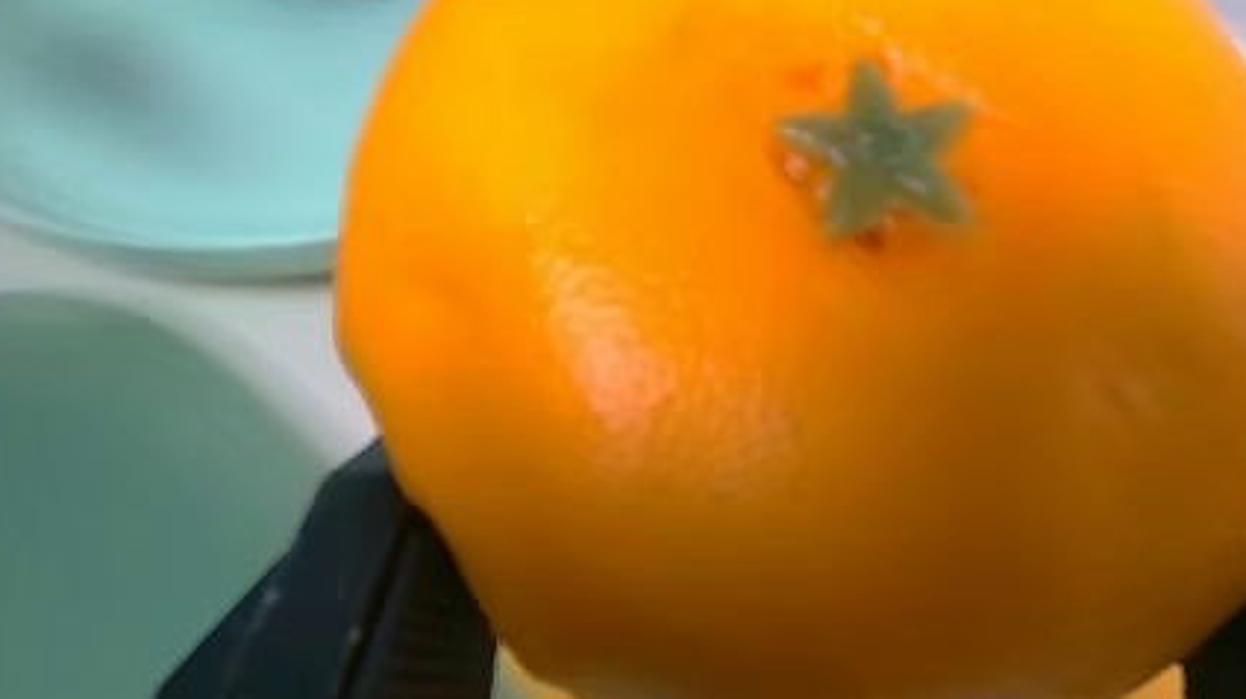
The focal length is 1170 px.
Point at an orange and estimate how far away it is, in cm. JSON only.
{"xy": [844, 292], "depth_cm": 6.1}
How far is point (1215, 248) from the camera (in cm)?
6.4
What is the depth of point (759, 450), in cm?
6.1
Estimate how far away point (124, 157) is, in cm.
30.1
